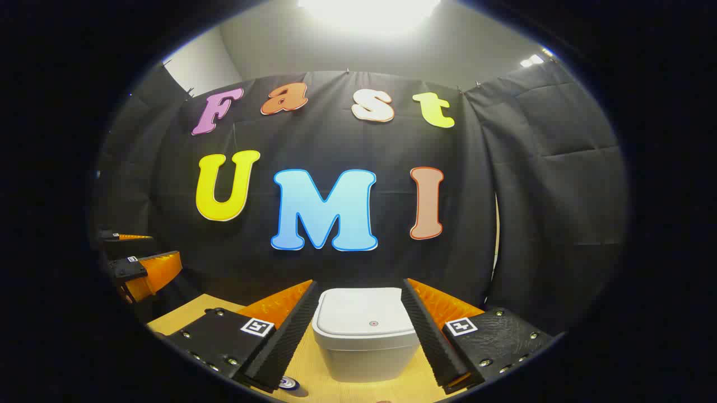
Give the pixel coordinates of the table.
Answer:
(319, 385)

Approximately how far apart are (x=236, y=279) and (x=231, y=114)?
0.801 metres

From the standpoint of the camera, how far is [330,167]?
58.0 cm

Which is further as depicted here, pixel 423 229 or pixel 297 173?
pixel 423 229

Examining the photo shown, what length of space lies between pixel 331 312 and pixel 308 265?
27.5 cm

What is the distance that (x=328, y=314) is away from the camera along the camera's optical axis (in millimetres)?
300

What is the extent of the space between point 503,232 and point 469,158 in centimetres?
39.0

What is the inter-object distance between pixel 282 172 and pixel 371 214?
0.341 m

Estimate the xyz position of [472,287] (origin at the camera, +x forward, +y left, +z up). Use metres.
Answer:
(0.599, -0.505, -0.413)

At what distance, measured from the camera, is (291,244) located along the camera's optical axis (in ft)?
1.762

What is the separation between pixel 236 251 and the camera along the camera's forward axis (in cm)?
52.0

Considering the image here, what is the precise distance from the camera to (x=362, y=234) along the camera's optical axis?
1.866ft

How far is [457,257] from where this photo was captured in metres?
0.644

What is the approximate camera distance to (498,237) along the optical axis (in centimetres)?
57.2

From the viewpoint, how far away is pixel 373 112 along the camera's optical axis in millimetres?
629

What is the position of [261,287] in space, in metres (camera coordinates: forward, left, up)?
(0.535, 0.373, -0.348)

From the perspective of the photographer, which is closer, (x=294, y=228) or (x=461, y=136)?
(x=294, y=228)
